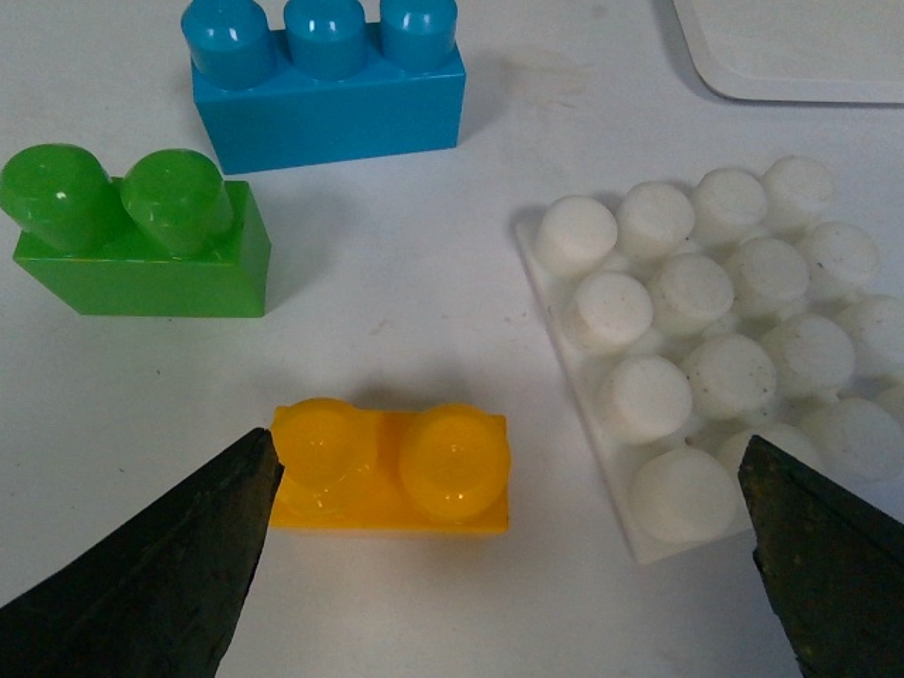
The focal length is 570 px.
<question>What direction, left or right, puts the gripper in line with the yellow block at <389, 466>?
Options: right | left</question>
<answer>left</answer>
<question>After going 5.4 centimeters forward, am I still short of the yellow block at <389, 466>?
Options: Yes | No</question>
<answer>No</answer>
